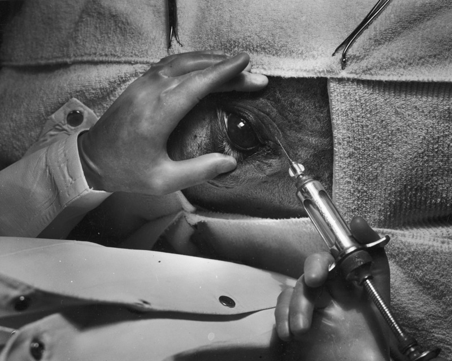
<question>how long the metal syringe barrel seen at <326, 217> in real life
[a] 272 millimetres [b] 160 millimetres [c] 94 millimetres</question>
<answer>[c] 94 millimetres</answer>
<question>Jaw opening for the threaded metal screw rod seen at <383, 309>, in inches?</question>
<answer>0.3 inches.</answer>
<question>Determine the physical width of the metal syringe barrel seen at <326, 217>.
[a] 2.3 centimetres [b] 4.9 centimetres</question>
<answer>[a] 2.3 centimetres</answer>
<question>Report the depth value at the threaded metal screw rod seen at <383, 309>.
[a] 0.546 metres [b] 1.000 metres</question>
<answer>[a] 0.546 metres</answer>
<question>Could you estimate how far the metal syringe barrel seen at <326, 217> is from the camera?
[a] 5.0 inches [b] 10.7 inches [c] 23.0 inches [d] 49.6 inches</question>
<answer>[c] 23.0 inches</answer>
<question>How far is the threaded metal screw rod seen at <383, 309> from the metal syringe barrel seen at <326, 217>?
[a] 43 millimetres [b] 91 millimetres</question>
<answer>[b] 91 millimetres</answer>
